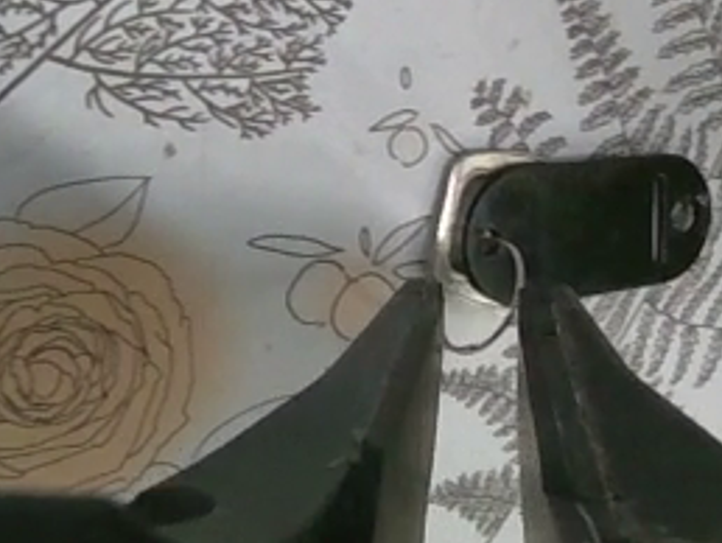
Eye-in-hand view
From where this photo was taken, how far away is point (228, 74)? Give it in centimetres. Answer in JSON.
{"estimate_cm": 14.4}
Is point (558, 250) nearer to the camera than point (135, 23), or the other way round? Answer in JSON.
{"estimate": "point (135, 23)"}
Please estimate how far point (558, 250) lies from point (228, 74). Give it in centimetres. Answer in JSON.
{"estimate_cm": 5.7}
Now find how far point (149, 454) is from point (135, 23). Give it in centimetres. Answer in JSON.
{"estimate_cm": 5.7}
